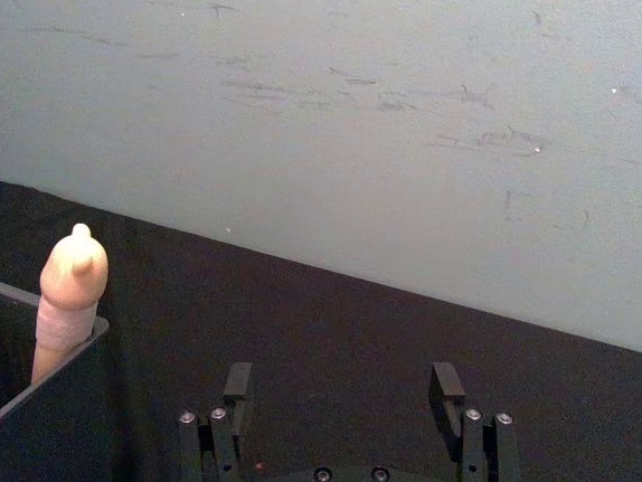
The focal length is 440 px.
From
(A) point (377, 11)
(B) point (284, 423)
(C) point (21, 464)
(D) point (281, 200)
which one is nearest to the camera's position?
(C) point (21, 464)

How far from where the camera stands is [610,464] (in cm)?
27.2

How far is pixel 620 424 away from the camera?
301 millimetres

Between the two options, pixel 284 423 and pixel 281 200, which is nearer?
pixel 284 423

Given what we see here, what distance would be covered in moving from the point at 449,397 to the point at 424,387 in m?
0.17

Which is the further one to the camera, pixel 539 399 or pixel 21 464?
pixel 539 399

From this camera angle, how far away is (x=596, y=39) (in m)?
0.30

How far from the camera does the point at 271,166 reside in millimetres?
413

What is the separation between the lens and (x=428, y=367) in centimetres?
32.8

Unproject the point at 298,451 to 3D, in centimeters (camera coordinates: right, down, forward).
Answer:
(-1.3, 12.3, 25.7)

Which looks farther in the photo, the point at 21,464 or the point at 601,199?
the point at 601,199

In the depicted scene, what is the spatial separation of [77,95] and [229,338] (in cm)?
30.3

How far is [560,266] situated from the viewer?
14.82 inches

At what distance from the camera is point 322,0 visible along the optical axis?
340 millimetres

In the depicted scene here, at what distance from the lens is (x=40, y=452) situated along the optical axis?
0.422 ft

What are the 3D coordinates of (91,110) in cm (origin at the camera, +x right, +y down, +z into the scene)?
(-23.3, -13.3, 44.3)

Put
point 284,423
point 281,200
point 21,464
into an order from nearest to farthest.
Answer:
point 21,464 < point 284,423 < point 281,200

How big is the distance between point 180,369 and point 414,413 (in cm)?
15.9

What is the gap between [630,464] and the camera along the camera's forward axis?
27.4 cm

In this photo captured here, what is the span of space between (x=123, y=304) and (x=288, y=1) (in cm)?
27.4

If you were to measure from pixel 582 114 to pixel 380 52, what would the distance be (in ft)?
0.52

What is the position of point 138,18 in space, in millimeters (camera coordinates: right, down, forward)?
(-163, -199, 389)

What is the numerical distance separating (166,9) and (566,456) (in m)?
0.46
